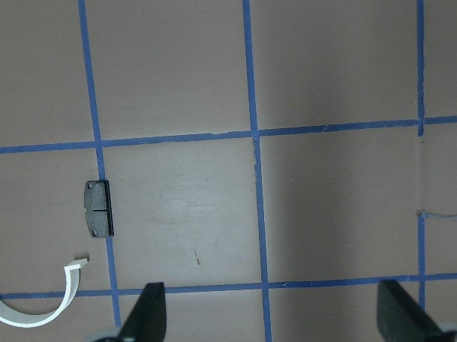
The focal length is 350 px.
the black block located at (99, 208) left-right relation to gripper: Left.
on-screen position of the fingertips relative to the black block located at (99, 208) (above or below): Below.
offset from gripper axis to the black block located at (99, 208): 23 centimetres left, 5 centimetres down.
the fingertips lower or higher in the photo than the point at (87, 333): Higher.
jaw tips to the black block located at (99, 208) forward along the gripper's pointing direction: 37 centimetres.
